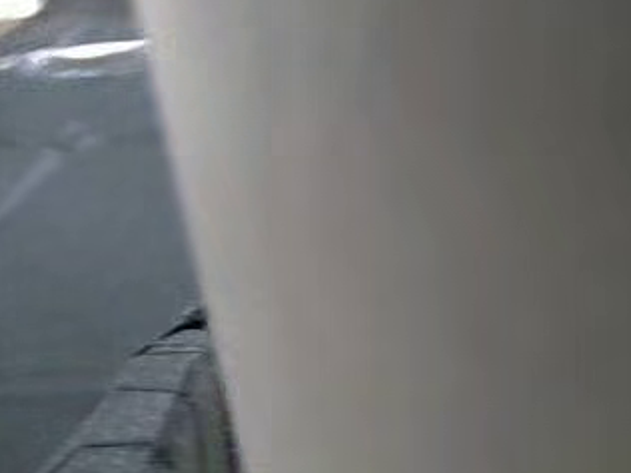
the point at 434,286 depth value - 2 in.
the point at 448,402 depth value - 2 in.
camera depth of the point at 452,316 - 2 in.
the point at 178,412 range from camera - 3 in.
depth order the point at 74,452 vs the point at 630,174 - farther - The point at 74,452.
